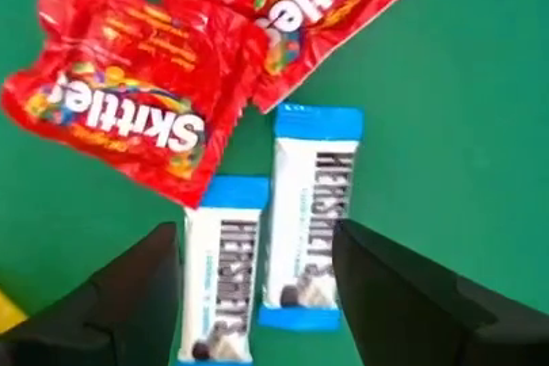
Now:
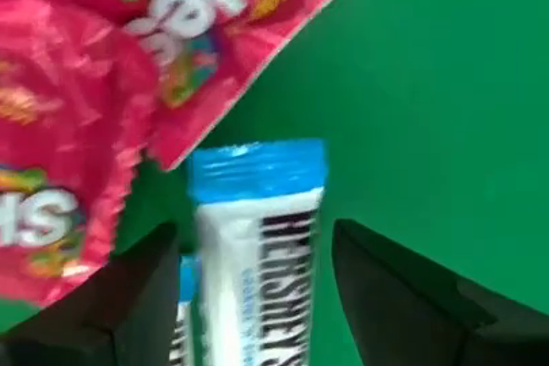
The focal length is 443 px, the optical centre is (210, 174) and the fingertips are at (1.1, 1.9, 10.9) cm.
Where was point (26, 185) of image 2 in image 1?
[179, 108]
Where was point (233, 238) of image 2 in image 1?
[297, 163]
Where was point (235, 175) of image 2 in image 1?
[303, 122]
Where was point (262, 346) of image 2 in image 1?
[307, 251]
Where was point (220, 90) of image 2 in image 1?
[299, 67]
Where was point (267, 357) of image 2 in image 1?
[311, 261]
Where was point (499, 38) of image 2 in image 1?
[485, 57]
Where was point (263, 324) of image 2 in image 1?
[310, 233]
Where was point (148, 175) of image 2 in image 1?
[248, 116]
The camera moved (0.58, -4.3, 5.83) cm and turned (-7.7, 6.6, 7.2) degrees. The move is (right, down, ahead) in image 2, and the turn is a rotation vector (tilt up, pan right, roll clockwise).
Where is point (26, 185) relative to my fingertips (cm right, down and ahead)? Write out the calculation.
Match in image 1: (179, 108)
Lens distortion: small
With the camera's turn undone = (179, 108) rotated by (7.7, -6.6, -7.2) degrees = (113, 52)
Shift in y = 52 − 185 = -133 px
Pixels from centre = 52 − 174 = -122 px
Depth = (focal length × move down − pixels from centre × move ahead) / shift = (443 × (-4.3) − (-122) × 5.83) / (-133) = (-1904.9 − (-711.26)) / (-133) = -1193.64 / (-133) = 9.0 cm
Right of the camera = (x − centre x) × depth / focal length = (26 − 210) × 9.0 / 443 = -3.7 cm
Down from the camera = (y − centre y) × depth / focal length = (185 − 174) × 9.0 / 443 = 0.2 cm
From the fingertips = (right, down, depth) − fingertips = (-3.7, 0.2, 9.0) − (1.1, 1.9, 10.9) = (-4.8, -1.7, -1.9) cm
Would the fingertips close on that exact spot? no
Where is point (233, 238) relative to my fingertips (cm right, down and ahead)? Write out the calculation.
Match in image 1: (297, 163)
Lens distortion: small
With the camera's turn undone = (297, 163) rotated by (7.7, -6.6, -7.2) degrees = (240, 96)
Shift in y = 96 − 238 = -142 px
Pixels from centre = 96 − 174 = -78 px
Depth = (focal length × move down − pixels from centre × move ahead) / shift = (443 × (-4.3) − (-78) × 5.83) / (-142) = (-1904.9 − (-454.74)) / (-142) = -1450.16 / (-142) = 10.2 cm
Right of the camera = (x − centre x) × depth / focal length = (233 − 210) × 10.2 / 443 = 0.5 cm
Down from the camera = (y − centre y) × depth / focal length = (238 − 174) × 10.2 / 443 = 1.5 cm
From the fingertips = (right, down, depth) − fingertips = (0.5, 1.5, 10.2) − (1.1, 1.9, 10.9) = (-0.6, -0.4, -0.7) cm
Would the fingertips close on that exact spot? yes
